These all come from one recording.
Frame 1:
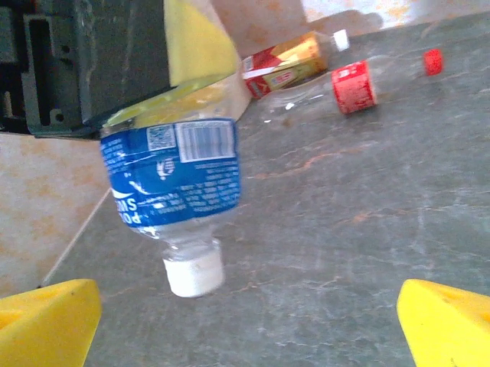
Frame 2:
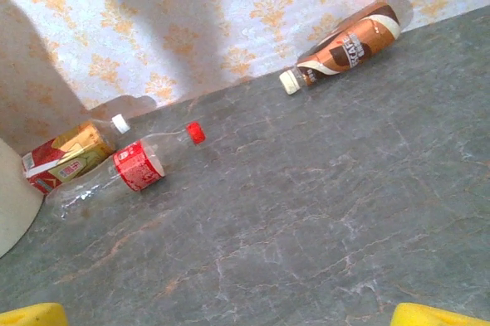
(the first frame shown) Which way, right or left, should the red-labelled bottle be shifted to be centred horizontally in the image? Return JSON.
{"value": "left"}
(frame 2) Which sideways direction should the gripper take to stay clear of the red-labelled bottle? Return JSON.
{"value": "right"}
